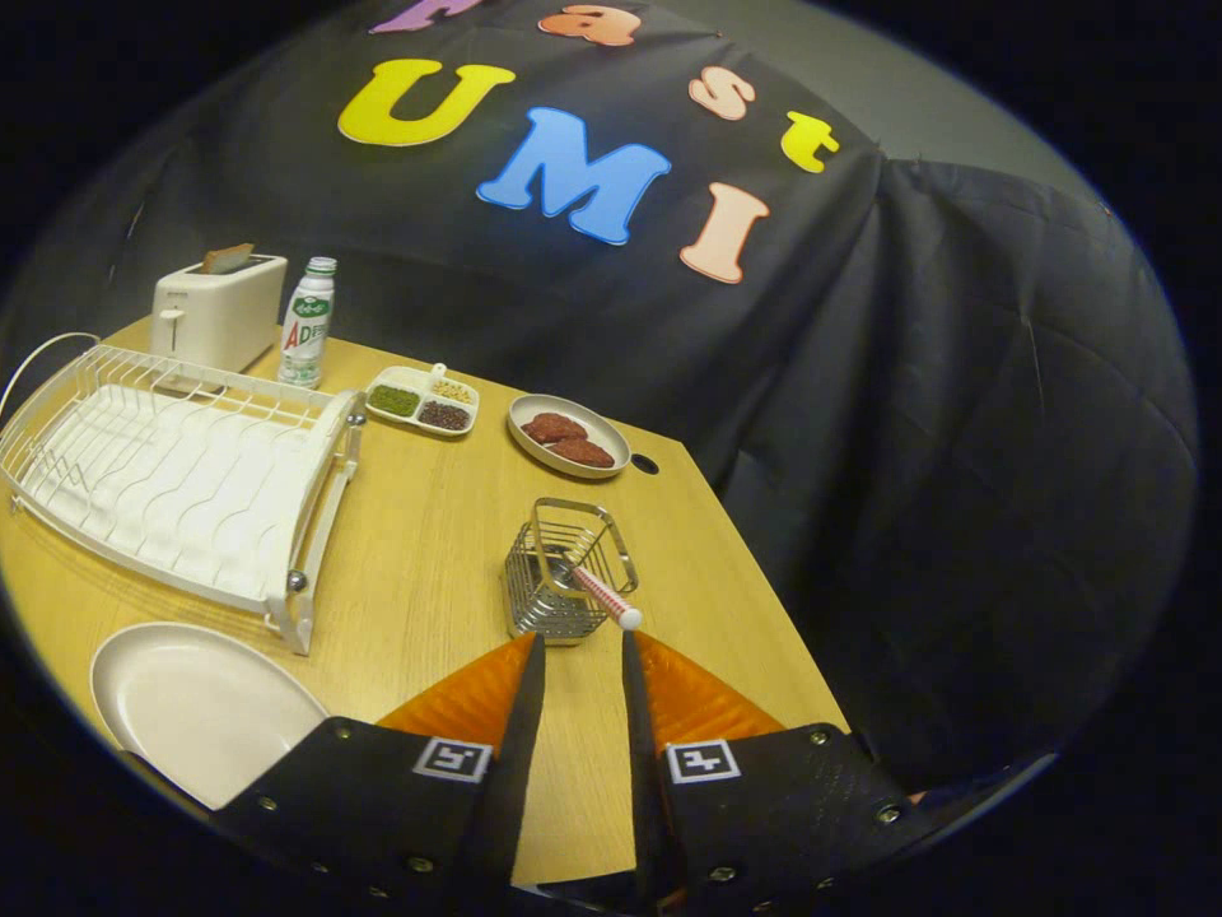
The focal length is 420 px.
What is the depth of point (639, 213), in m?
0.703
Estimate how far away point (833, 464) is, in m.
0.869
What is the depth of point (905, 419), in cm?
71.8
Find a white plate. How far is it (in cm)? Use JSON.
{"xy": [531, 405], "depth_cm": 63.0}
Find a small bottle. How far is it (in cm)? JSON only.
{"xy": [306, 326], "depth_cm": 36.1}
